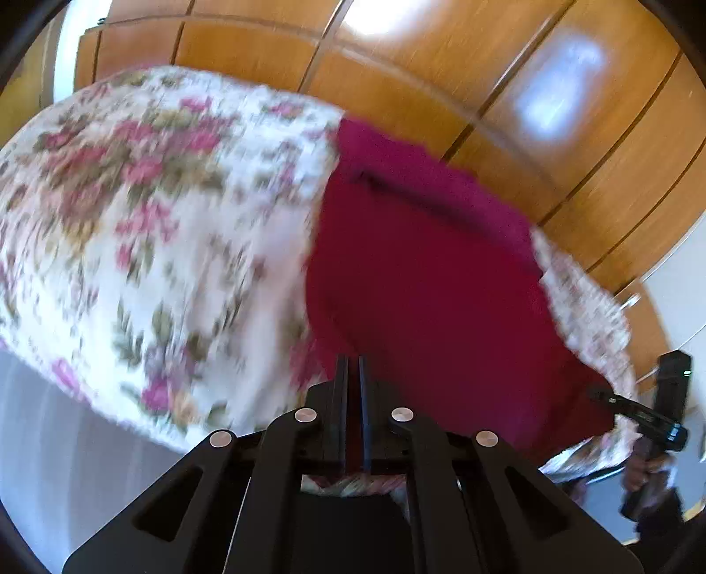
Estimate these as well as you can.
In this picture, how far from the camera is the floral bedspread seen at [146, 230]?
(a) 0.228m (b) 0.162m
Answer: b
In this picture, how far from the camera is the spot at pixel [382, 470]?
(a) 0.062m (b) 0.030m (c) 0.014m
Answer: a
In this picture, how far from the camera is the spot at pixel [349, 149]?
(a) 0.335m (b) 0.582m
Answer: a
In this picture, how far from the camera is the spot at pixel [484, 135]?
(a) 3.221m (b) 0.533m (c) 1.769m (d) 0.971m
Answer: b
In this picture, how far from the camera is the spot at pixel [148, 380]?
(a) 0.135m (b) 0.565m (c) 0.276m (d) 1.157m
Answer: a
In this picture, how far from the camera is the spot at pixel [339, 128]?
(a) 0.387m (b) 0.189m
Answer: a
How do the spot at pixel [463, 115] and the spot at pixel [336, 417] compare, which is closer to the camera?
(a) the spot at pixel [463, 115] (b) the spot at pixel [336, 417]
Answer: b
